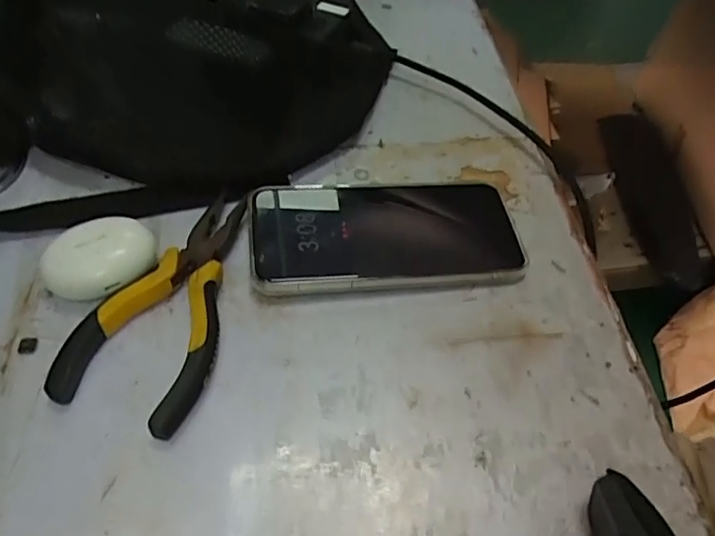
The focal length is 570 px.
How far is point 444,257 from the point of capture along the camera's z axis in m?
0.34

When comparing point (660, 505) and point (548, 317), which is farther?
point (548, 317)

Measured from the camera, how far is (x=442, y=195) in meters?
0.37

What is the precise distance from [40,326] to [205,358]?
9.5 centimetres

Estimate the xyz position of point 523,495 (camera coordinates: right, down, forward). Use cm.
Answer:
(7.7, 10.5, 26.3)

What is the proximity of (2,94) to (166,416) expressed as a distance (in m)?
0.26

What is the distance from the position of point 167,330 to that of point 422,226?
159mm

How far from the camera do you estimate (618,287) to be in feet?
4.12

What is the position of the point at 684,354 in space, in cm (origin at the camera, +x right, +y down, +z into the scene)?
(68.0, 17.9, 118.6)

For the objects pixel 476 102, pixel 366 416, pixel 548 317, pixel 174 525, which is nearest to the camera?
pixel 174 525

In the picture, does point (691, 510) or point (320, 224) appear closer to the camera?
point (691, 510)

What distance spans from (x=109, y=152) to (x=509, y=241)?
25.4 cm

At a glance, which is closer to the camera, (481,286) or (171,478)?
(171,478)

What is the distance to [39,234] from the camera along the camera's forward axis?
0.34 metres

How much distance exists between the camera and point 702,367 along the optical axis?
1.16 m

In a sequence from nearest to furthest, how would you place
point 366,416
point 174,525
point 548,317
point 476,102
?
1. point 174,525
2. point 366,416
3. point 548,317
4. point 476,102

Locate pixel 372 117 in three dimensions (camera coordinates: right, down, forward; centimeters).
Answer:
(1.1, -11.4, 43.1)

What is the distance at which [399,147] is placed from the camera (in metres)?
0.41

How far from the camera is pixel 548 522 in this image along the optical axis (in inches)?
10.19

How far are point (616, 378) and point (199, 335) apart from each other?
0.727ft

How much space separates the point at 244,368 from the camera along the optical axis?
29.2 cm

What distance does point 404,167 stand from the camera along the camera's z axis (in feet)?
1.30

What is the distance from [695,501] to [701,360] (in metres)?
1.05
